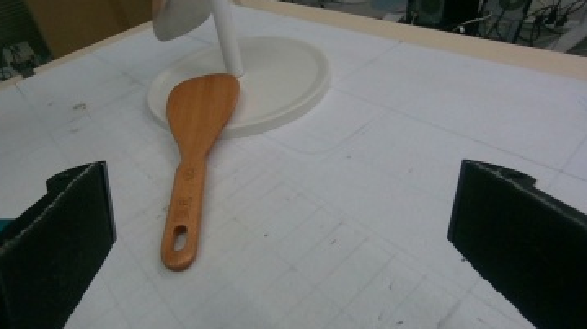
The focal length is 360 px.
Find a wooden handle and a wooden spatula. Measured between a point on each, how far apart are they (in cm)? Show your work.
Wooden handle: at (181, 228), depth ≈ 24.8 cm
Wooden spatula: at (203, 98), depth ≈ 35.3 cm
Gap in the image plane ≈ 10.9 cm
Depth gap = 35.3 - 24.8 = 10.5 cm
Distance = √(gap in the image plane² + depth gap²) = √(10.9² + 10.5²) = 15.1 cm
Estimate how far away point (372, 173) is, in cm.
26.7
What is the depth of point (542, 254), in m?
0.067
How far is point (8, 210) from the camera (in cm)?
30.7
